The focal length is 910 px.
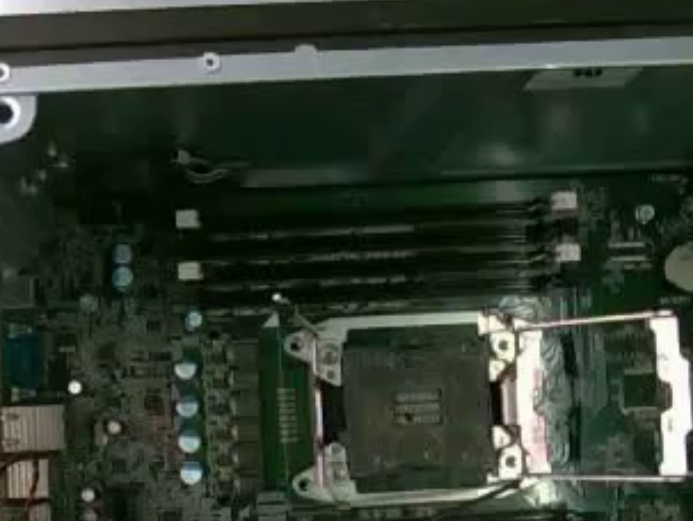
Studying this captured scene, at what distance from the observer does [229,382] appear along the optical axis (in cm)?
35.4

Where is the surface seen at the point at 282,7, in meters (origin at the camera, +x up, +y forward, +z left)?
(0.060, 0.225, 0.016)

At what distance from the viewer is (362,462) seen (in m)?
0.36

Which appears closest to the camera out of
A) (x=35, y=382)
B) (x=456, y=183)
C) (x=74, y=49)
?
(x=74, y=49)

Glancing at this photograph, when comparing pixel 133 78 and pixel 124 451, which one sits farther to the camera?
pixel 124 451

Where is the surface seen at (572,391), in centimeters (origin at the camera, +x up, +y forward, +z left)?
(-5.4, 37.9, -9.1)

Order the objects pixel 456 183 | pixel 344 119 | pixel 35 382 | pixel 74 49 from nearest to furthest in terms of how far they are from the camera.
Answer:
pixel 74 49 → pixel 344 119 → pixel 35 382 → pixel 456 183

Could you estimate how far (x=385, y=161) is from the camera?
34.9 cm

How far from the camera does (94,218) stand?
35.8 cm

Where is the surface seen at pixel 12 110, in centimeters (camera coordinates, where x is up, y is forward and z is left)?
(3.6, 21.5, 8.0)

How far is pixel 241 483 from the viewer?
1.139 feet

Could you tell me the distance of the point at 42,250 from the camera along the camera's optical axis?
0.35m

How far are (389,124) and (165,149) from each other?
0.249ft

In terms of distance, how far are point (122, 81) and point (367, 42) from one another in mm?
59

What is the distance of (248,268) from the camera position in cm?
36.3

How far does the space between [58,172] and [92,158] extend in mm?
15

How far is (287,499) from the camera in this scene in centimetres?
35.2

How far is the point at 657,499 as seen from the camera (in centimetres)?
37.8

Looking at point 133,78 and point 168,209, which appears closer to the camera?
point 133,78

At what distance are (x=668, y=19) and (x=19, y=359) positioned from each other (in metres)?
0.24

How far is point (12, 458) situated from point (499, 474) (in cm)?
18.9

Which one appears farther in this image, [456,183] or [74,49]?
[456,183]

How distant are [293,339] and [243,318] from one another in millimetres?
22
